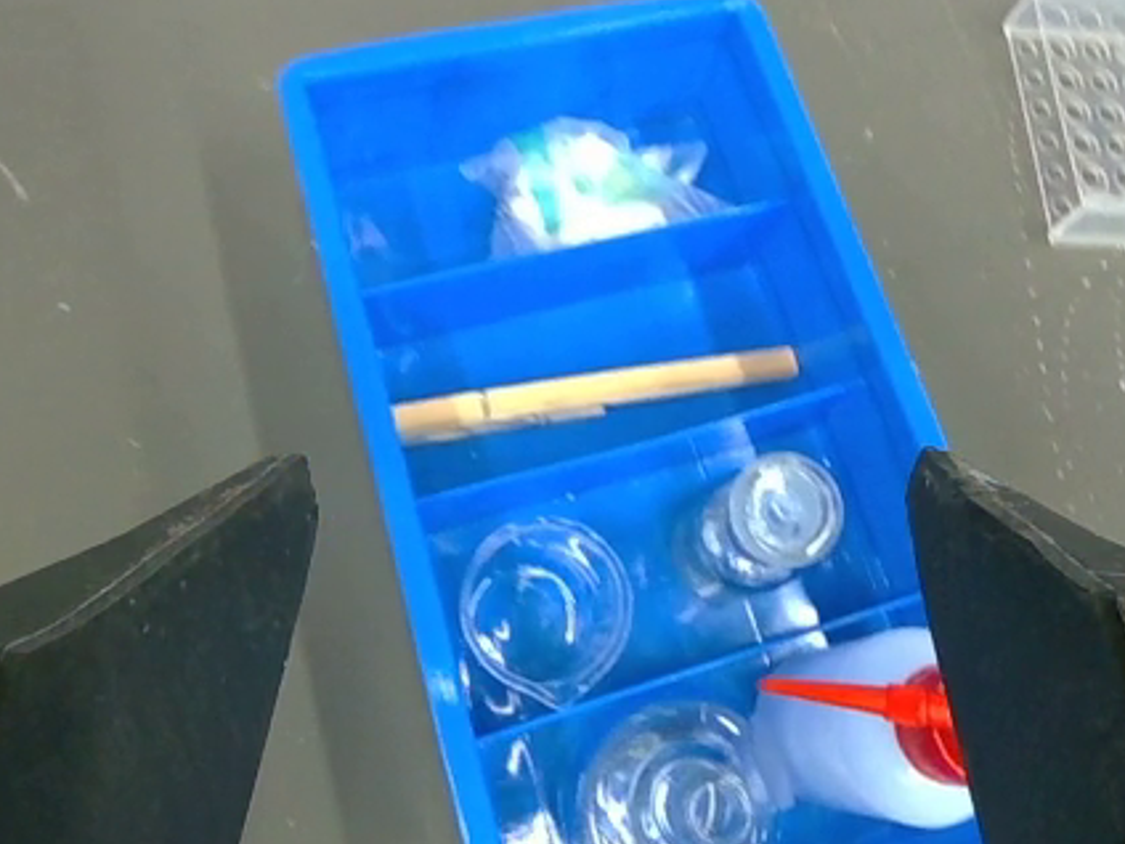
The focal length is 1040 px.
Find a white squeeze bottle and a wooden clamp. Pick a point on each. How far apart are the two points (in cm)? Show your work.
White squeeze bottle: at (898, 749), depth: about 29.7 cm
Wooden clamp: at (590, 394), depth: about 42.9 cm
Offset across the image: about 13.2 cm
Depth offset = 42.9 - 29.7 = 13.2 cm
Straight-line distance = sqrt(offset across the image^2 + depth offset^2) = sqrt(13.2^2 + 13.2^2) = 18.7 cm
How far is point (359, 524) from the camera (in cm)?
41.7
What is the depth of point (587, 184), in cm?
44.2
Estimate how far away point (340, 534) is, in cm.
41.4
